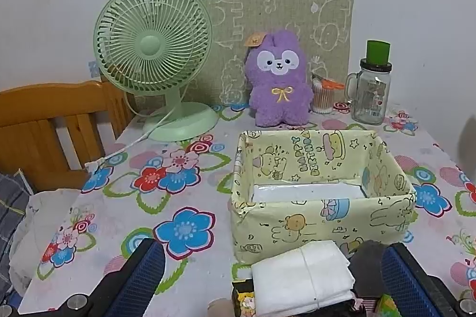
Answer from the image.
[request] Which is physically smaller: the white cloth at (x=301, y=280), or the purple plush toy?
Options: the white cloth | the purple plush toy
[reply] the white cloth
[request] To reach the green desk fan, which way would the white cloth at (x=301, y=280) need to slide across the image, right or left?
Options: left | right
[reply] left
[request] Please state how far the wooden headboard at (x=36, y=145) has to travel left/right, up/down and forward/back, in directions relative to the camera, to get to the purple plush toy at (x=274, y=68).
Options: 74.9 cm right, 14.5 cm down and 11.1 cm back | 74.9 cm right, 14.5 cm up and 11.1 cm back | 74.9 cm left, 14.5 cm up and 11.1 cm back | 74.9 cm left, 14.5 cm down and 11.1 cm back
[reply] 74.9 cm right, 14.5 cm up and 11.1 cm back
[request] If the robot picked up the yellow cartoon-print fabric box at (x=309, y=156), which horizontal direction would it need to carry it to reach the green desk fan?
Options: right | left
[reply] left
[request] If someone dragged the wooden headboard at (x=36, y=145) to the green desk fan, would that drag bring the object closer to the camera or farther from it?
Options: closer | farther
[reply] closer
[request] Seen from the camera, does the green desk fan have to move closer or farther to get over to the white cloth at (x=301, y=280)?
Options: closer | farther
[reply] closer
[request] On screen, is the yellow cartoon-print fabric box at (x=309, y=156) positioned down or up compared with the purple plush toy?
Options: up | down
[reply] down
